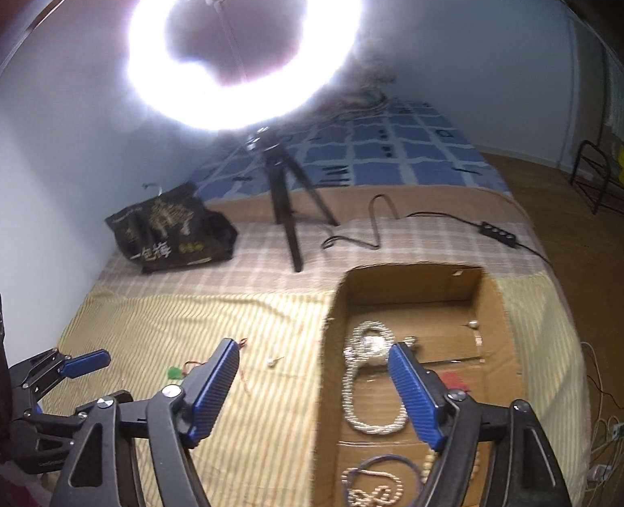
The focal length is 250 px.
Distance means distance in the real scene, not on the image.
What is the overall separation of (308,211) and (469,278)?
1.024ft

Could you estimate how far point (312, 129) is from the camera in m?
0.90

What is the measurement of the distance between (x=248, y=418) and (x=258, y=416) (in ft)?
0.04

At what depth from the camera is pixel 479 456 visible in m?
0.13

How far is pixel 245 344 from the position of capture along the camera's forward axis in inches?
11.38

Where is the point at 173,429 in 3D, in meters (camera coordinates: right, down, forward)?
(-0.041, 0.050, 0.051)

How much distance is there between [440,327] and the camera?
24.8 centimetres

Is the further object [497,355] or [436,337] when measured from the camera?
[436,337]

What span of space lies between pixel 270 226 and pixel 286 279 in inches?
5.46

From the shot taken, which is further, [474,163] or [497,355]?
[474,163]

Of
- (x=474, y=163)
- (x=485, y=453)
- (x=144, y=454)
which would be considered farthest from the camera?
(x=474, y=163)

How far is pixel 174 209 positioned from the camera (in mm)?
349

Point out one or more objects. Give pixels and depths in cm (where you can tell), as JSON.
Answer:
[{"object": "cardboard box", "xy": [413, 286], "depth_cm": 26.3}, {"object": "pearl necklace", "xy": [368, 399]}, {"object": "blue cord bracelet", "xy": [390, 472]}, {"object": "ring light", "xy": [244, 62]}]

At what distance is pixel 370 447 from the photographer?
6.91 inches

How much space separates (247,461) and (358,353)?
0.558 feet

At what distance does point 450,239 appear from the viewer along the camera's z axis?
349 millimetres

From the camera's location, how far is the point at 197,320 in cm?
32.6

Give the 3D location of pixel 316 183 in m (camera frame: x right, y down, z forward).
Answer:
(0.009, -0.163, 0.569)
